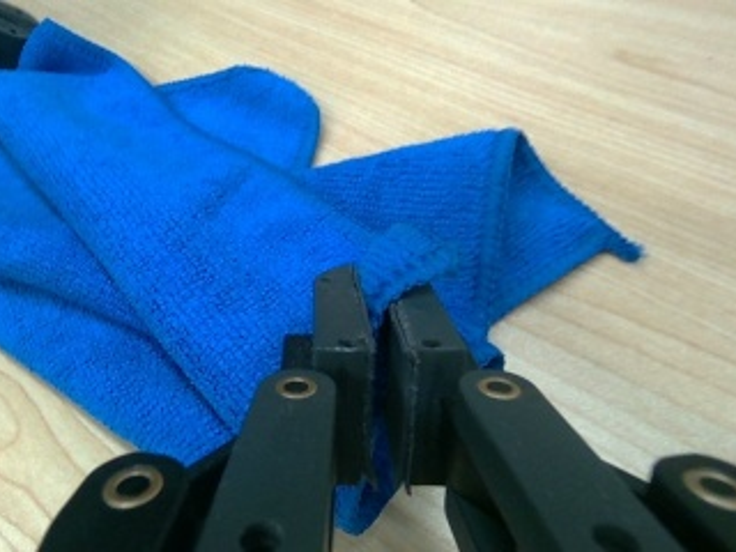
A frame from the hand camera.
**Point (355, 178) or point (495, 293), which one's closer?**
Point (495, 293).

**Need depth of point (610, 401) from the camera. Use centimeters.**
Around 13 centimetres.

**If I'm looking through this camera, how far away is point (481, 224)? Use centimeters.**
Around 13 centimetres.

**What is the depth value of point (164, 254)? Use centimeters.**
Around 13 centimetres.

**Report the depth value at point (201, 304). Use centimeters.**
Around 12 centimetres.

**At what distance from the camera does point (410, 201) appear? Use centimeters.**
Around 14 centimetres.

